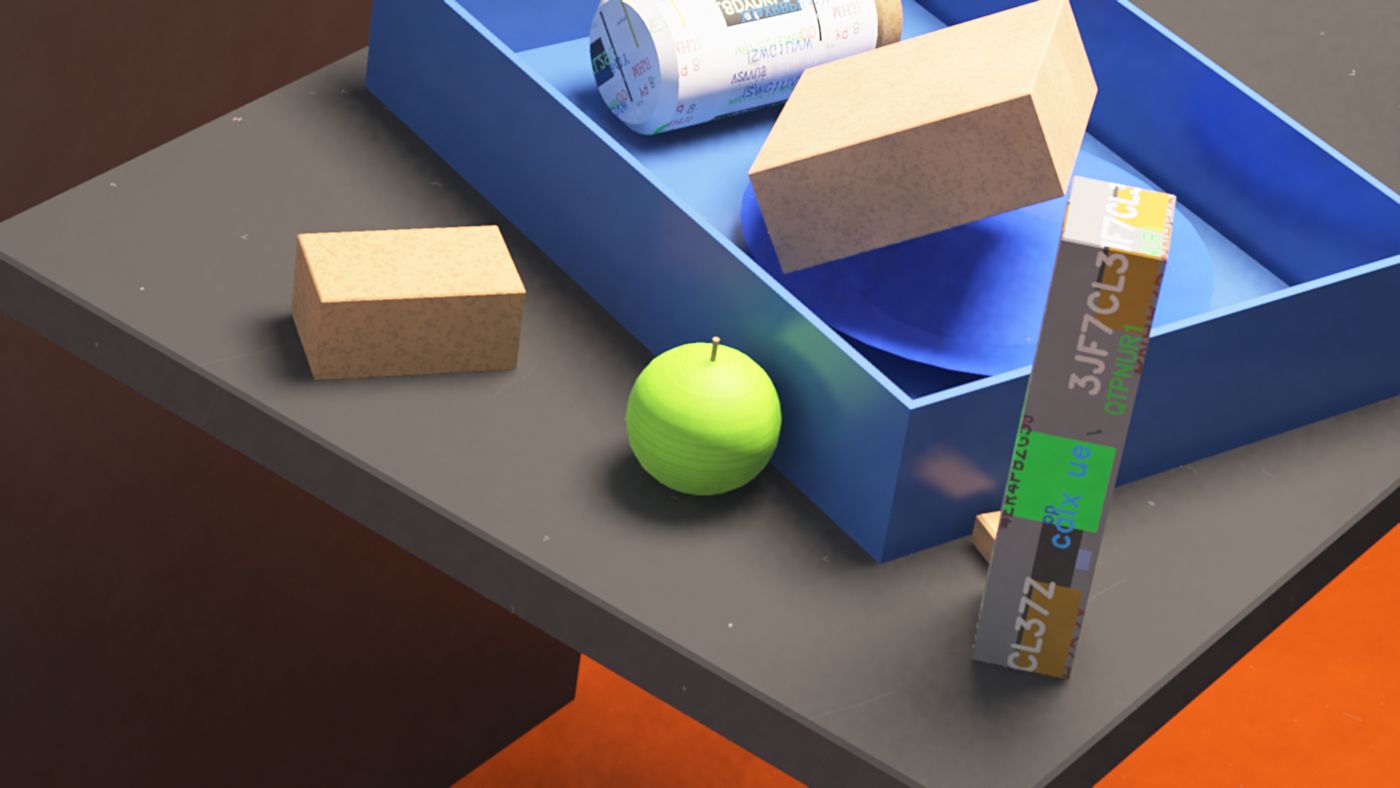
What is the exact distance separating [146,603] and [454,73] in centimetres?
53.6

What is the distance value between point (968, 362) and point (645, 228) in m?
0.15

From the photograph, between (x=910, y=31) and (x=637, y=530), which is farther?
(x=910, y=31)

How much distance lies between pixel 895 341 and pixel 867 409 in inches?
4.90

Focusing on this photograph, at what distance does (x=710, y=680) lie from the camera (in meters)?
1.44

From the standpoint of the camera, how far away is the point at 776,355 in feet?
5.00

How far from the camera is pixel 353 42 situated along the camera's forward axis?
2034 millimetres

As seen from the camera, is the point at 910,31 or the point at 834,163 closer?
the point at 834,163

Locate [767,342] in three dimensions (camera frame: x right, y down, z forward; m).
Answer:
(0.027, -0.021, 1.528)

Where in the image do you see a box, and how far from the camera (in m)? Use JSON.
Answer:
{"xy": [926, 135], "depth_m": 1.553}

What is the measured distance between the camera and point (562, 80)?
69.96 inches

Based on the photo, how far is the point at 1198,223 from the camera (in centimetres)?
174.4

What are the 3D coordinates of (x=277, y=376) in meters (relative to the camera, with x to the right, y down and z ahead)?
(-0.173, -0.007, 1.553)

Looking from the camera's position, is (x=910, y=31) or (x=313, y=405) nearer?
(x=313, y=405)

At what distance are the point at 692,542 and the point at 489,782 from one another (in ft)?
3.42

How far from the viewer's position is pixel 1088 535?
1415mm

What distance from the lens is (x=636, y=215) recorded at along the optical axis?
5.208 ft

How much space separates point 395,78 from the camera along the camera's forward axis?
172.9 cm
